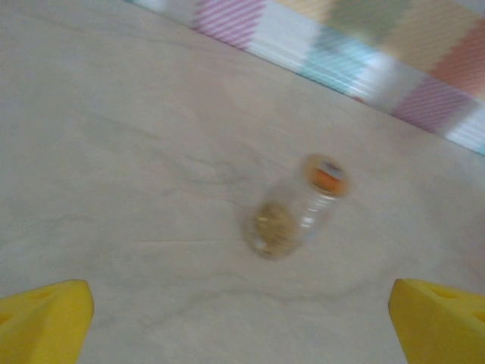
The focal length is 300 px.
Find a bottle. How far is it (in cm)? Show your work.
Location: (297, 206)
Edges: (271, 188), (320, 225)
Size in the image = √((320 - 271)² + (225 - 188)²) = 61 px
Physical size ≈ 4.5 cm
Distance from the camera = focal length × physical size / size in the image = 300 × 4.5 / 61 = 22.1 cm
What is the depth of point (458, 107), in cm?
47.1
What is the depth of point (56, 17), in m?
0.351
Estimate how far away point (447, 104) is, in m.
0.471
